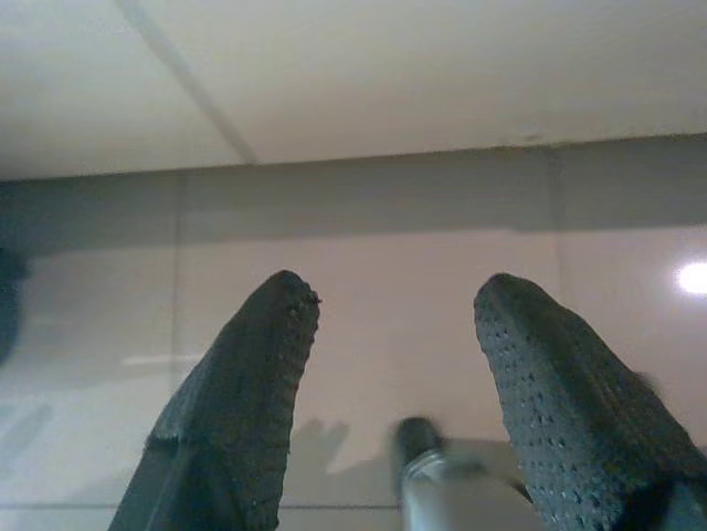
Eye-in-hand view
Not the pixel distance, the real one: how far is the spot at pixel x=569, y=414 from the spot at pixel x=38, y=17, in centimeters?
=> Around 48.3 cm, point to point.
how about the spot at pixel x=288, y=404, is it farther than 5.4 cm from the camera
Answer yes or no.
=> yes
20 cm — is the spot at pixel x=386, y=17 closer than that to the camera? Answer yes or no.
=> no
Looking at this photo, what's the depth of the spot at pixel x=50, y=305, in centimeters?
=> It's about 82.3 cm away.
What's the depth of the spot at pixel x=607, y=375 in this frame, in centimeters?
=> Maybe 6.6 cm.
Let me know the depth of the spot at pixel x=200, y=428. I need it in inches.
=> 2.4 in, roughly.
